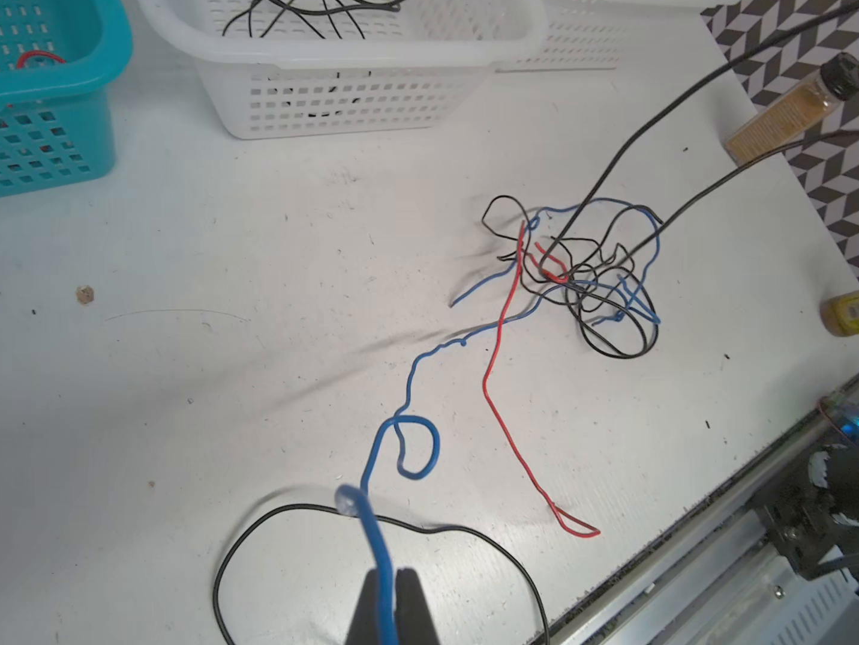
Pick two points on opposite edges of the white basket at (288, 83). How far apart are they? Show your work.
True span ≈ 22.9 cm
Edge pixels: (186, 53), (533, 53)
Apparent span = 533 − 186 = 347 px
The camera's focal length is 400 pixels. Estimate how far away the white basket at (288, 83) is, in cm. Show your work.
Distance = focal length × true span ÷ apparent span = 400 × 22.9 ÷ 347 = 26.4 cm
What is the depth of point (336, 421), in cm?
28.9
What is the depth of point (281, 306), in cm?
30.0
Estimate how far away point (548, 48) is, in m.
0.389
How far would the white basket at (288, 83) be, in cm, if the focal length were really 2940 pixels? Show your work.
Distance = focal length × true span ÷ apparent span = 2940 × 22.9 ÷ 347 = 194.0 cm
